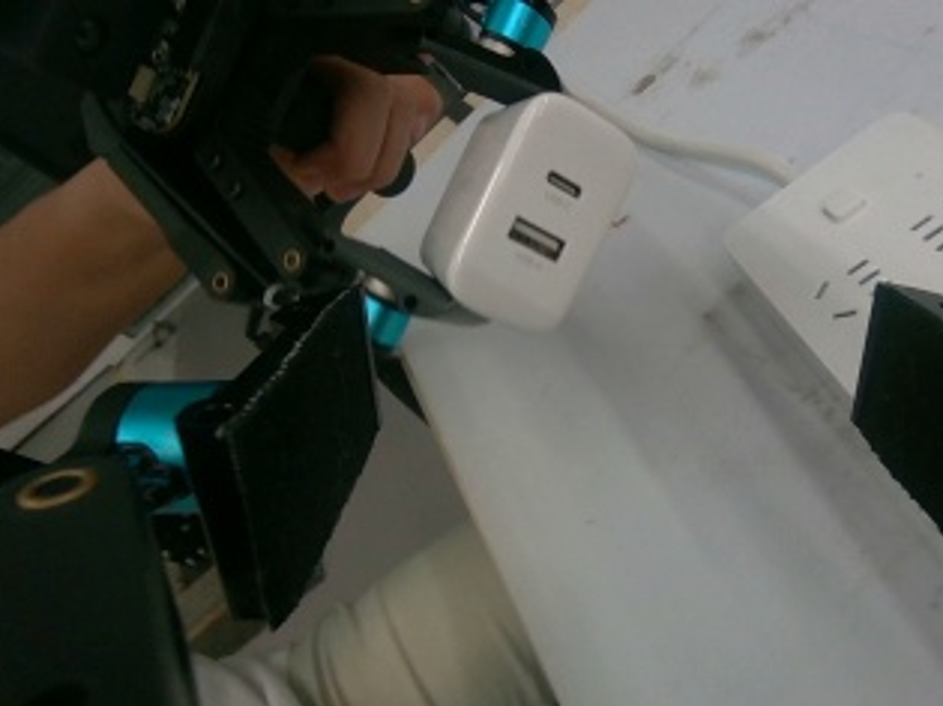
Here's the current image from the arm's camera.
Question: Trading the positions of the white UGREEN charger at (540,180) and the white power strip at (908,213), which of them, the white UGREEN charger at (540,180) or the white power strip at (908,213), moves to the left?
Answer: The white power strip

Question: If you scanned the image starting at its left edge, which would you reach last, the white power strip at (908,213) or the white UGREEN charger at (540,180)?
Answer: The white power strip

